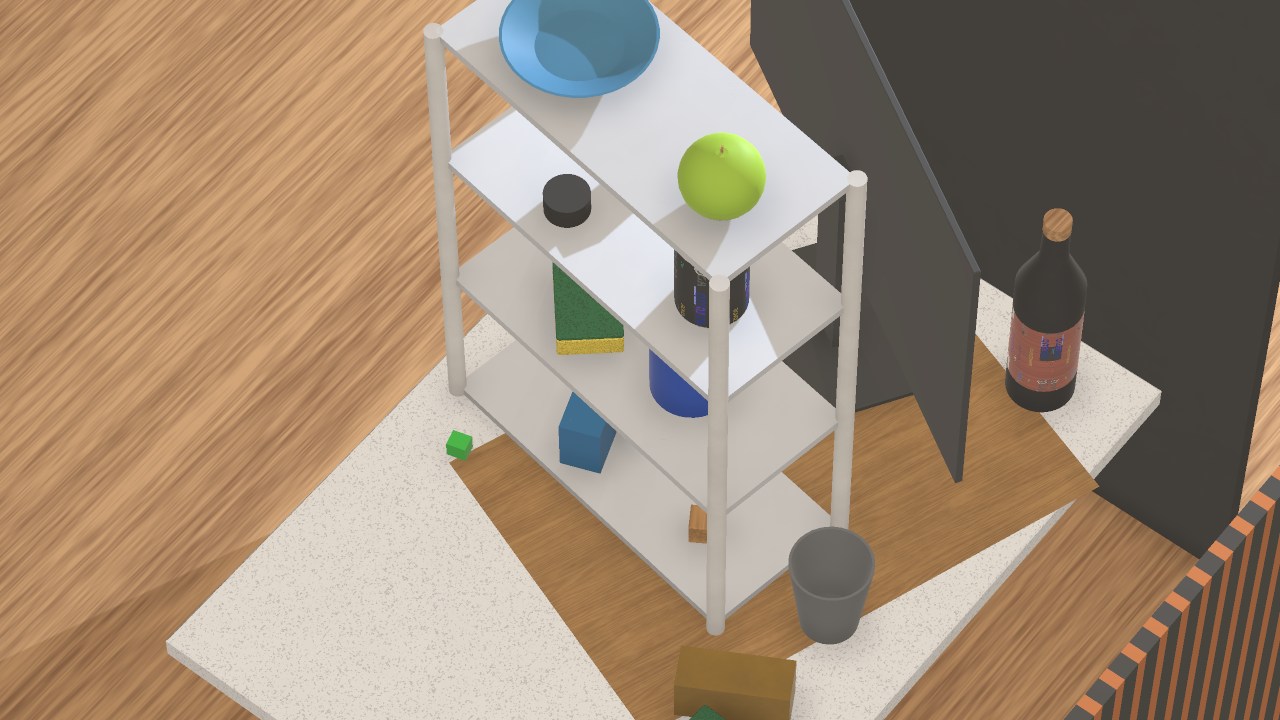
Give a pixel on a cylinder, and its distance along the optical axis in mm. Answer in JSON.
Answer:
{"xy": [567, 200], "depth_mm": 4796}

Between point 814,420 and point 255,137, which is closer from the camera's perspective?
point 814,420

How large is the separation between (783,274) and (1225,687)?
0.60 m

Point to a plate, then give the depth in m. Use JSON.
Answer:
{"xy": [579, 44], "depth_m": 4.673}

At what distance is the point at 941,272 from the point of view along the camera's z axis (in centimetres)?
478.7

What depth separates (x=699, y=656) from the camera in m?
4.95

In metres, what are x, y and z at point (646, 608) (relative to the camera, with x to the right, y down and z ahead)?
(0.007, 0.260, 5.051)

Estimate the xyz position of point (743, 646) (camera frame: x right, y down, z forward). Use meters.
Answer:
(0.108, 0.299, 5.024)

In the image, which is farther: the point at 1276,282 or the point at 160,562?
the point at 160,562

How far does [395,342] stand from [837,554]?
1135 millimetres

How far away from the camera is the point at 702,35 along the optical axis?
20.543ft

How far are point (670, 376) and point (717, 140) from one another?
421 mm

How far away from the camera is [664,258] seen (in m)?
4.79

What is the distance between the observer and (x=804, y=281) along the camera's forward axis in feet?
15.65

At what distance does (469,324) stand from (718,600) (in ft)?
3.65

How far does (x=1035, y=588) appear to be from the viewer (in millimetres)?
5786

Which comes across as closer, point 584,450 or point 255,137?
point 584,450

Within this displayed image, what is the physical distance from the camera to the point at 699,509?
199.69 inches

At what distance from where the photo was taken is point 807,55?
5.06m
